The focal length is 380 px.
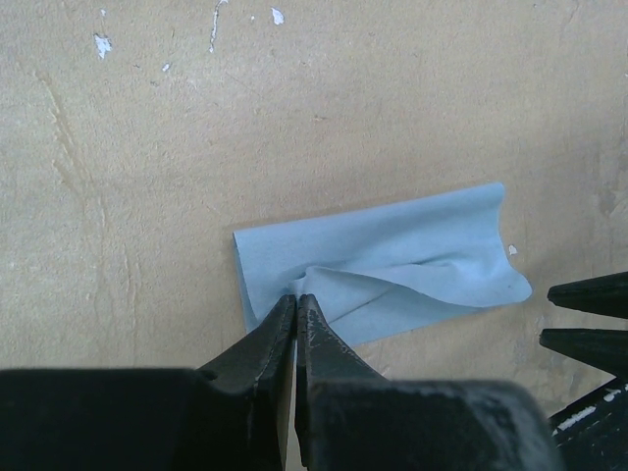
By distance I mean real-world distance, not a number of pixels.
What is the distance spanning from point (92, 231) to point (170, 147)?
0.043 meters

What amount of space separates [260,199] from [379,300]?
7.1 cm

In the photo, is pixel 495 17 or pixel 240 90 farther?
pixel 495 17

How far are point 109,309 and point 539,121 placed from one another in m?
0.234

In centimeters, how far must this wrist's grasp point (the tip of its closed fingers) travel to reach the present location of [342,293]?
2.8

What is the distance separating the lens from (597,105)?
0.229 metres

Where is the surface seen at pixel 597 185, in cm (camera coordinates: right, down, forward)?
(16.8, -3.2, 22.7)

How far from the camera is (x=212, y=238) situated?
6.07 inches

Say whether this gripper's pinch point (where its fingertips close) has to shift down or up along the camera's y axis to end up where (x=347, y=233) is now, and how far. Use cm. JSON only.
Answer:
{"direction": "up", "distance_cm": 2.7}

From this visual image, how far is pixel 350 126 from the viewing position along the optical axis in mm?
175

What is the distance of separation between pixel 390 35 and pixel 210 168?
108 mm

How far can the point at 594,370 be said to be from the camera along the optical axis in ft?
0.735

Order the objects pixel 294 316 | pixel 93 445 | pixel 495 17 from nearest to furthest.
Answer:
pixel 93 445
pixel 294 316
pixel 495 17

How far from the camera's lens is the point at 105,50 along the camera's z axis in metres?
0.143

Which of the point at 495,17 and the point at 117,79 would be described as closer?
the point at 117,79

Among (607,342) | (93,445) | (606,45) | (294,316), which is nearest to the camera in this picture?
(93,445)

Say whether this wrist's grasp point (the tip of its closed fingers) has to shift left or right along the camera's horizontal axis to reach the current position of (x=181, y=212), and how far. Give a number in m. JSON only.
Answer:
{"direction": "left", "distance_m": 0.046}

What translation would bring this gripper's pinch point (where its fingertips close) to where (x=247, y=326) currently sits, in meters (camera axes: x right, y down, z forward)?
(-0.021, 0.011, 0.010)

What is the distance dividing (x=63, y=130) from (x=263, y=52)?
84 mm

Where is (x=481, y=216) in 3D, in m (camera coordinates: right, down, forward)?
(0.084, -0.012, 0.196)

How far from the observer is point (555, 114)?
0.217 m

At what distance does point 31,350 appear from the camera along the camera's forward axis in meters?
0.133

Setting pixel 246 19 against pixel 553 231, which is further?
pixel 553 231

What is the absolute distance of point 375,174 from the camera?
17.9 cm

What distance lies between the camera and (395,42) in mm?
184

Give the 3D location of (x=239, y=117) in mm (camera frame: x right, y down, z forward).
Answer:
(-33, -51, 159)

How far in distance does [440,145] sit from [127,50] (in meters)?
0.144
